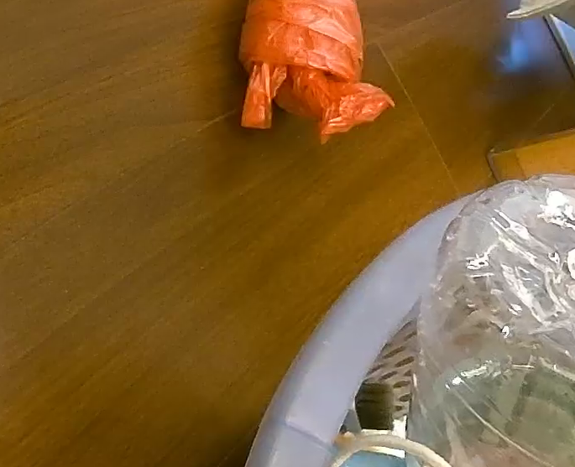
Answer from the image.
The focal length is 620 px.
The camera depth at the point at (141, 338) is 28 centimetres.
In this image, the depth of the point at (169, 444) is roughly 27 centimetres.
The picture puts the point at (157, 268) at a depth of 29 centimetres.
Judging by eye, the point at (265, 235) is 34 centimetres from the camera.
The z-distance from the camera to the point at (174, 408) is 28 centimetres.
The camera depth at the point at (546, 59) is 68 centimetres.
